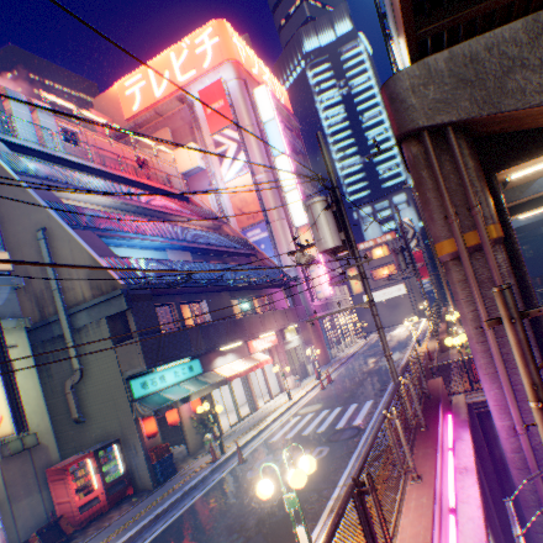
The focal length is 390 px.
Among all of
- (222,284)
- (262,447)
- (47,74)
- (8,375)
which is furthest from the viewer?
(47,74)

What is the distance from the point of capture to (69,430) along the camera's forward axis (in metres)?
16.0

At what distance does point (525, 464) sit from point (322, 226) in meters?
8.31

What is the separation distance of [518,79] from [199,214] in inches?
958

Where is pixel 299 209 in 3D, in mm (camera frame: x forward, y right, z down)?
(36768, 2718, -5572)

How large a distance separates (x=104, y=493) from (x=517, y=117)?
54.3 feet

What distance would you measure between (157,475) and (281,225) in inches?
974

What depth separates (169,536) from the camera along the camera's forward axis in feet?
33.8

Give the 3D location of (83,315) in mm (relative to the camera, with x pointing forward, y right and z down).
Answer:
(15667, -7095, 1754)

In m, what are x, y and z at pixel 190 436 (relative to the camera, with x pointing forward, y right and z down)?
(17.68, -3.58, 7.50)

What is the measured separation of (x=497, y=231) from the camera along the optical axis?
9.14 m

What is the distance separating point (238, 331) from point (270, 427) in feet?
17.1

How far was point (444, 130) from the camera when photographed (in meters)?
9.42

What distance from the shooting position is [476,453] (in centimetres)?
1261

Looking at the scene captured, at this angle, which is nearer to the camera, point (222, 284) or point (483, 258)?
point (483, 258)

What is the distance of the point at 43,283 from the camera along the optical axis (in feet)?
54.4

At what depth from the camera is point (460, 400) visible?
1209 centimetres

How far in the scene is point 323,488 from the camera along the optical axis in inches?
396

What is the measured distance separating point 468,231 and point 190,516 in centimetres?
1090

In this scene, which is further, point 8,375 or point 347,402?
point 347,402

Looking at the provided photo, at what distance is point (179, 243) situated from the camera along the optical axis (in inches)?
892

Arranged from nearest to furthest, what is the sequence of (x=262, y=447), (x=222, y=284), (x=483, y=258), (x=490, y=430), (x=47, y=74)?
(x=483, y=258) → (x=490, y=430) → (x=262, y=447) → (x=222, y=284) → (x=47, y=74)

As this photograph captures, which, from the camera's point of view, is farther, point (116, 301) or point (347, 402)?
point (347, 402)
